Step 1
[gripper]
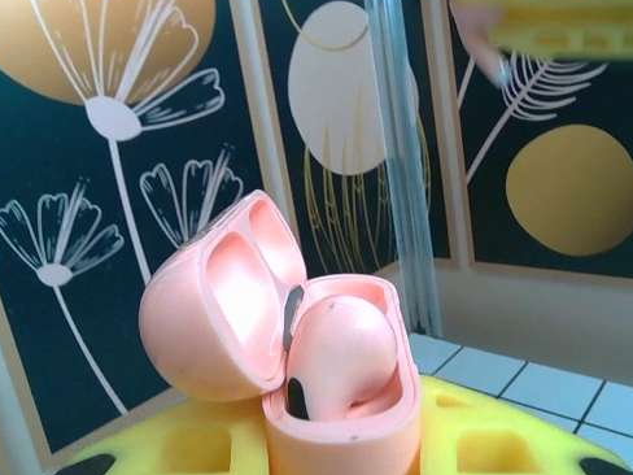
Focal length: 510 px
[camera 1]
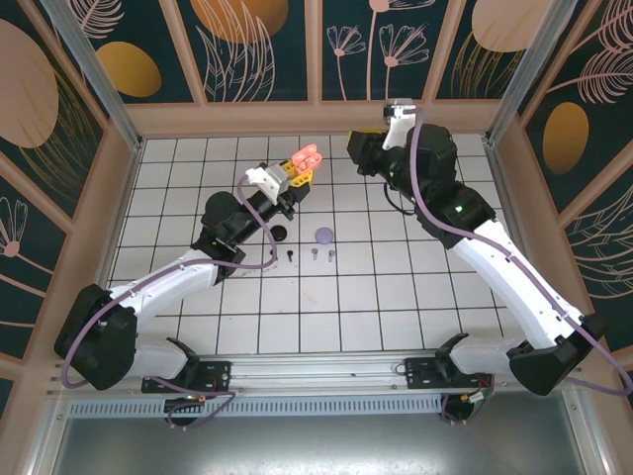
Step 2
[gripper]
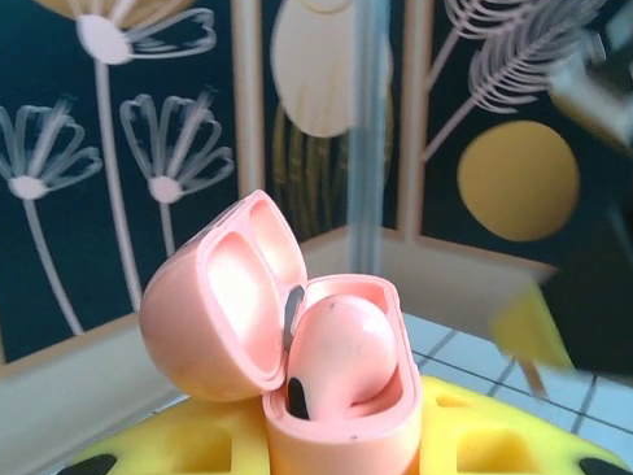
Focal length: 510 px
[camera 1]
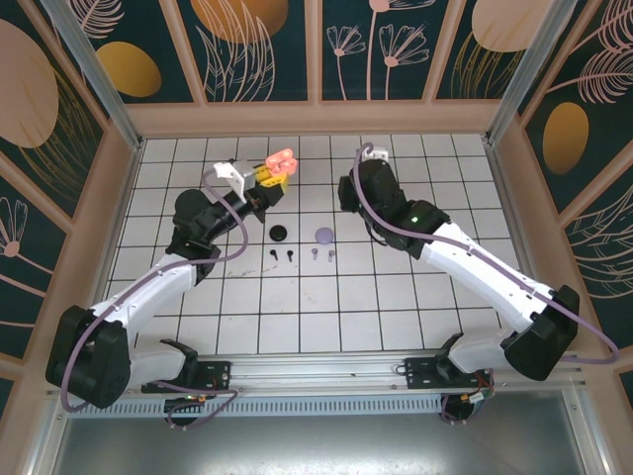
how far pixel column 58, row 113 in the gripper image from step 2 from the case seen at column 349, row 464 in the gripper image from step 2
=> 51.5 centimetres
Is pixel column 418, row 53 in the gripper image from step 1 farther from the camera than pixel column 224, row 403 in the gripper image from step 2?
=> yes
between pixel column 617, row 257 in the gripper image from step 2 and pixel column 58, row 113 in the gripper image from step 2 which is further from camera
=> pixel column 58, row 113 in the gripper image from step 2
